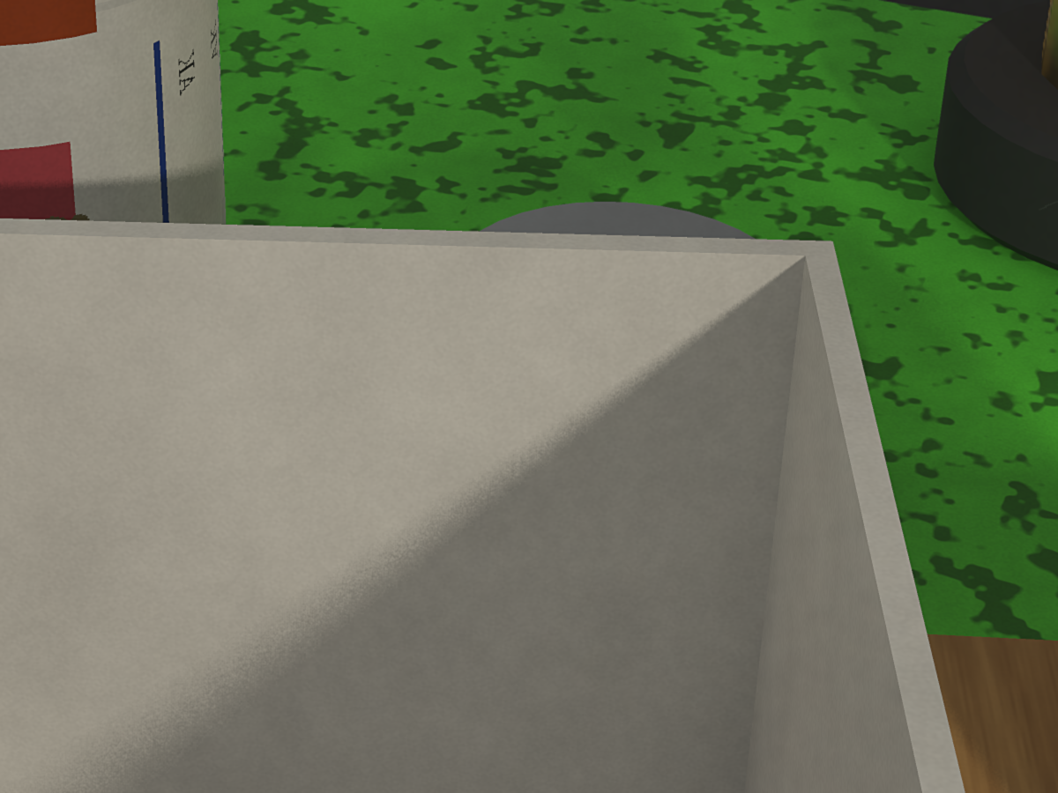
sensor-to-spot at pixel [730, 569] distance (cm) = 39
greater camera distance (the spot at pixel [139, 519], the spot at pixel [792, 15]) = spot at pixel [792, 15]
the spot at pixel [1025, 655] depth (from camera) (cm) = 47
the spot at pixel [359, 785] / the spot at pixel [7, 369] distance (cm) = 10
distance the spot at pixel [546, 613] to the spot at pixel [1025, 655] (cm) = 12
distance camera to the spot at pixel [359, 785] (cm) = 41
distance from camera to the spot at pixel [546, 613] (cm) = 39
